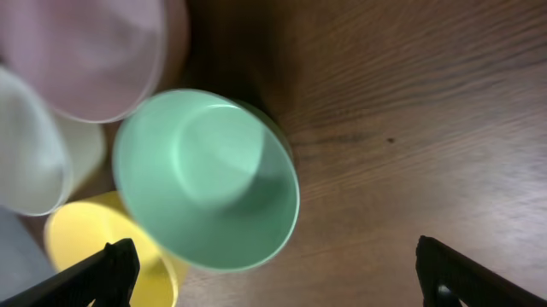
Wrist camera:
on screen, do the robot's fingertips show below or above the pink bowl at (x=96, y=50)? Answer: below
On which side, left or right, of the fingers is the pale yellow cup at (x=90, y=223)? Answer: left
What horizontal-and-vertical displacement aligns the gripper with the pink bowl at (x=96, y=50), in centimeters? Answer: left: 13.3 cm / up: 5.5 cm
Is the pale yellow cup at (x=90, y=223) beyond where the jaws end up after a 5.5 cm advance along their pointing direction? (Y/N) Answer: Y
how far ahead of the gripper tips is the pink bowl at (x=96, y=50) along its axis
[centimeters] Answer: around 14.9 cm
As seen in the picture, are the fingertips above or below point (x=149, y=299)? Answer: above
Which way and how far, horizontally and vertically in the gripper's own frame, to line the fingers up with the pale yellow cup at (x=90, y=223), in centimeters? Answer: left: 13.9 cm / down: 6.6 cm
